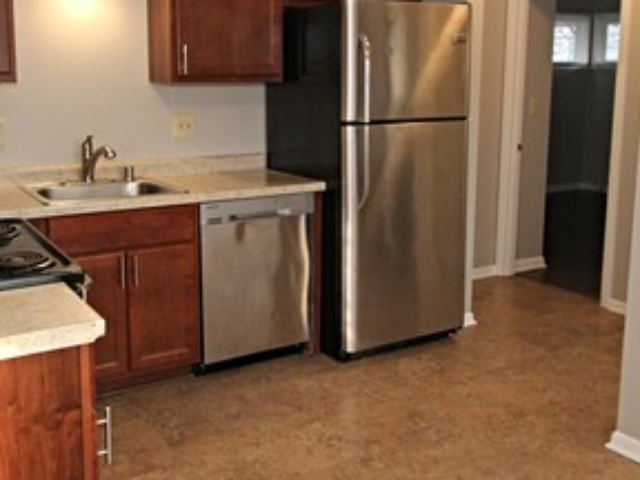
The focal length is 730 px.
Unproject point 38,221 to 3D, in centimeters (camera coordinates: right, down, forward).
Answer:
(-109, -8, 281)

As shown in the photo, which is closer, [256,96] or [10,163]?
[10,163]

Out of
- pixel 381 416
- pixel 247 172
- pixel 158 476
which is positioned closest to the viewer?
pixel 158 476

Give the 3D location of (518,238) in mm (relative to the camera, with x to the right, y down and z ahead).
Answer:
(1383, -18, 5154)

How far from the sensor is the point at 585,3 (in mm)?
7944

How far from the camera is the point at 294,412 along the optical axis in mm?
3087

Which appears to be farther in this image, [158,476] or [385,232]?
[385,232]

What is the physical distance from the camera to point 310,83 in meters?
3.51

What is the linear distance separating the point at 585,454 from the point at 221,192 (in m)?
1.78

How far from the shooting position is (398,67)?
3376mm

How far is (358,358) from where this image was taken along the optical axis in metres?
3.63

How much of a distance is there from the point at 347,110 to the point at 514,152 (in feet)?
6.44

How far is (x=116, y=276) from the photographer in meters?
3.05

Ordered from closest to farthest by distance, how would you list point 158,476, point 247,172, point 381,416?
1. point 158,476
2. point 381,416
3. point 247,172

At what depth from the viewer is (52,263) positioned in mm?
1903

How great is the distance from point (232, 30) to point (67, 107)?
862mm

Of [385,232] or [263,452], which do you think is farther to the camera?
[385,232]

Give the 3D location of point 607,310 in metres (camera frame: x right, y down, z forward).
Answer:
(1.71, 0.41, 4.45)

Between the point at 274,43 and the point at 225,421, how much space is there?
1797 mm

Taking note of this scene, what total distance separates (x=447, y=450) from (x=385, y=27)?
1.83m

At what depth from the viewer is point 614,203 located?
432 centimetres

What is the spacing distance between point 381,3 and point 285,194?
97cm

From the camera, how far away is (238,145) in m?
3.91
